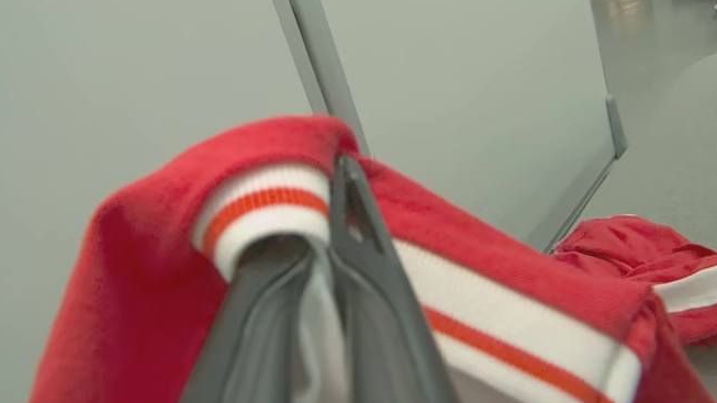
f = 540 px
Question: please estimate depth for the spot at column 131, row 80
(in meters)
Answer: 0.537m

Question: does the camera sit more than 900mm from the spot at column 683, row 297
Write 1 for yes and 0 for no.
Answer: 0

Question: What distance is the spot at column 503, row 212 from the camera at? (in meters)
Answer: 1.077m

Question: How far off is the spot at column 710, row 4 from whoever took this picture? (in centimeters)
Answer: 271.8cm

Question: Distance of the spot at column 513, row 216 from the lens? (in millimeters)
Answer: 1100mm

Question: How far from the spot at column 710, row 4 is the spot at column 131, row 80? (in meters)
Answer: 3.071m

